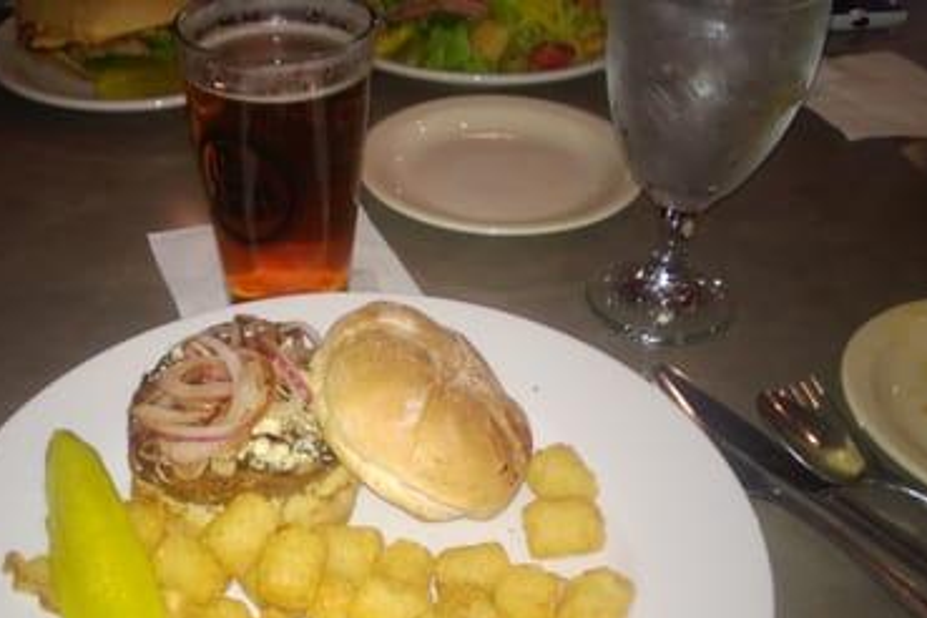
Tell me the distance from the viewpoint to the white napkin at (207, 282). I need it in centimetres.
66.6

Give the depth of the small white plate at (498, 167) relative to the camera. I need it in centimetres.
75.2

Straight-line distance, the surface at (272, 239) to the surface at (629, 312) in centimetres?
17.2

